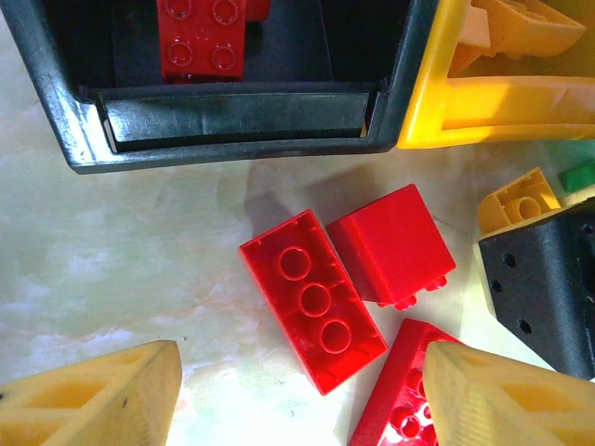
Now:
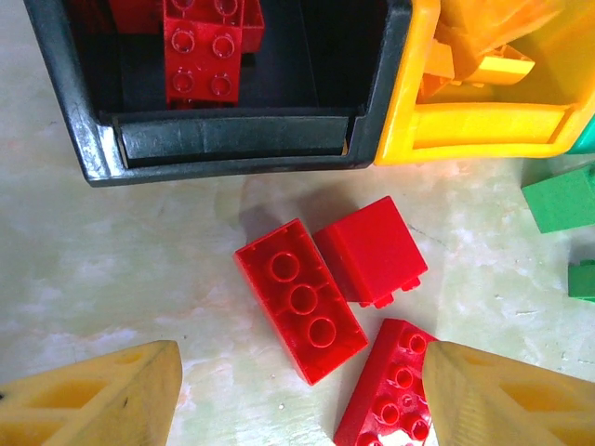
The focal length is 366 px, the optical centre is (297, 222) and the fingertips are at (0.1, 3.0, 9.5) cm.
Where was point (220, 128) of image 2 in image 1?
[221, 106]
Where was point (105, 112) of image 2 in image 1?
[86, 88]
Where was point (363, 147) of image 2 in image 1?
[384, 128]
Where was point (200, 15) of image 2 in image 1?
out of view
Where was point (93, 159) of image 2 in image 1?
[75, 142]
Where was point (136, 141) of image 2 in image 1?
[124, 121]
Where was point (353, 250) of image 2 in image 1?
[372, 245]
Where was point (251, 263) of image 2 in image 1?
[257, 259]
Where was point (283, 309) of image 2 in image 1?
[293, 310]
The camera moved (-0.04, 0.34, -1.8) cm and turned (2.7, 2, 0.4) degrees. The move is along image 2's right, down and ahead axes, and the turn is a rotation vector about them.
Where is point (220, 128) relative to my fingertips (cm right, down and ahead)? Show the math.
Same point in image 1: (221, 106)
Lens distortion: small
With the camera's turn undone = (221, 106) rotated by (-2.7, -2, -0.4) degrees = (208, 124)
Disparity in x = 208 - 220 = -12 px
Pixels from centre = 208 - 297 = -89 px
Depth = (focal length * move right - pixels from centre * move ahead) / disparity = (366 * (-0.04) - (-89) * (-1.8)) / (-12) = (-14.64 - 160.2) / (-12) = -174.84 / (-12) = 14.6 cm
Right of the camera = (x - centre x) * depth / focal length = (220 - 297) * 14.6 / 366 = -3.1 cm
Down from the camera = (y - centre y) * depth / focal length = (128 - 222) * 14.6 / 366 = -3.7 cm
Offset = (right, down, depth) - fingertips = (-3.1, -3.7, 14.6) - (0.1, 3.0, 9.5) = (-3.2, -6.7, 5.1) cm
If I closed now, would that point be between the fingertips? no
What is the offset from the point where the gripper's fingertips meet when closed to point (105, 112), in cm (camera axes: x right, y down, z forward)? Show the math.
Same point in image 1: (86, 88)
Lens distortion: small
With the camera's turn undone = (86, 88) rotated by (-2.7, -2, -0.4) degrees = (71, 106)
Disparity in x = 71 - 105 = -34 px
Pixels from centre = 71 - 297 = -226 px
Depth = (focal length * move right - pixels from centre * move ahead) / disparity = (366 * (-0.04) - (-226) * (-1.8)) / (-34) = (-14.64 - 406.8) / (-34) = -421.44 / (-34) = 12.4 cm
Right of the camera = (x - centre x) * depth / focal length = (105 - 297) * 12.4 / 366 = -6.5 cm
Down from the camera = (y - centre y) * depth / focal length = (112 - 222) * 12.4 / 366 = -3.7 cm
Offset = (right, down, depth) - fingertips = (-6.5, -3.7, 12.4) - (0.1, 3.0, 9.5) = (-6.6, -6.7, 2.9) cm
If I closed now, would that point be between the fingertips? no
